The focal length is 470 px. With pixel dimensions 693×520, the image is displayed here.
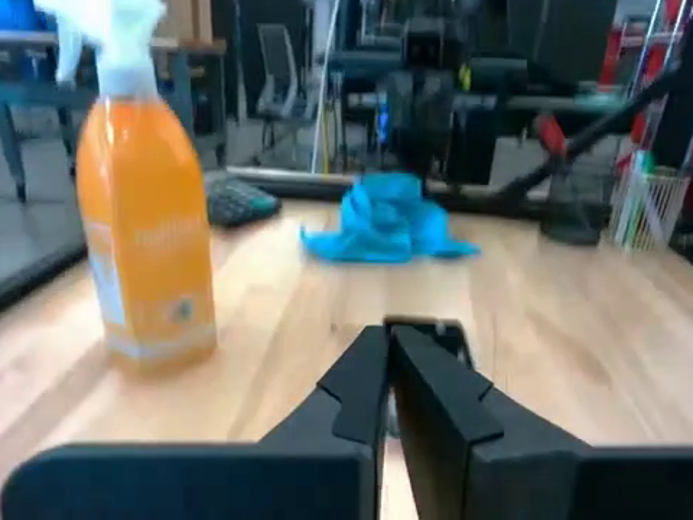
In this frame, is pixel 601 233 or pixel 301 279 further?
pixel 601 233

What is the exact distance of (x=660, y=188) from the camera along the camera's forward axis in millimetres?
615

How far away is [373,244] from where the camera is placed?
0.567 m

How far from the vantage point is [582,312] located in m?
0.474

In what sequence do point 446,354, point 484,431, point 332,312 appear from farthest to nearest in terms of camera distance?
1. point 332,312
2. point 446,354
3. point 484,431

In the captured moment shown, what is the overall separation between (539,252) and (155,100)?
1.637ft

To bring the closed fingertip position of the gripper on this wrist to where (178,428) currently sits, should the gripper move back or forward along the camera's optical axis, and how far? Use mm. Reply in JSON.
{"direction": "forward", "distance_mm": 195}

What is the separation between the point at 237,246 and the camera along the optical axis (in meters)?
0.584

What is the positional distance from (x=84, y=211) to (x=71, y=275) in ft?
0.666

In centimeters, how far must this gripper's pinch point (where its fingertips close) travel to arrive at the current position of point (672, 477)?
7.6

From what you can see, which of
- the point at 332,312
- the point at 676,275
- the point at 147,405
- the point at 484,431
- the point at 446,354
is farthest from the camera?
the point at 676,275

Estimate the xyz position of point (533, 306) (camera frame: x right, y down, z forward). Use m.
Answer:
(0.192, 0.048, 0.478)

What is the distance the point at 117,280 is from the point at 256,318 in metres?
0.139

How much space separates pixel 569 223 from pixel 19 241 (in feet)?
9.371

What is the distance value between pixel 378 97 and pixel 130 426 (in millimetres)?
441

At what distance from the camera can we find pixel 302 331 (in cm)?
41.8

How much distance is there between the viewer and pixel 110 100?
29.2 cm

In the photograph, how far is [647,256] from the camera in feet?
2.043

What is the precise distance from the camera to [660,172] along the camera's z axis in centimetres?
61.6

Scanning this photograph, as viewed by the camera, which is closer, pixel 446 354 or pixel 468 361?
pixel 446 354

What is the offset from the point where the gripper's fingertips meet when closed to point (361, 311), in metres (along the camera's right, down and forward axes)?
(0.005, 0.030, 0.346)

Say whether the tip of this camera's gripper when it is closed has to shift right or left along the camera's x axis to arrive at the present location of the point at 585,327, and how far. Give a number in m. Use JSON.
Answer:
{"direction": "right", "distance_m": 0.220}

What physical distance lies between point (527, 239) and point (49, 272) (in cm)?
59.1

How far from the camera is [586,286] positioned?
52.6 cm

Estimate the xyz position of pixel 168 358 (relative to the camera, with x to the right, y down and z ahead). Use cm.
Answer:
(-13.6, 7.5, 35.4)

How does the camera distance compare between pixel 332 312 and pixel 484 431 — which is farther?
pixel 332 312

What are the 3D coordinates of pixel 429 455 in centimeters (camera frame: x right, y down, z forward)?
(1.3, 3.2, 7.5)
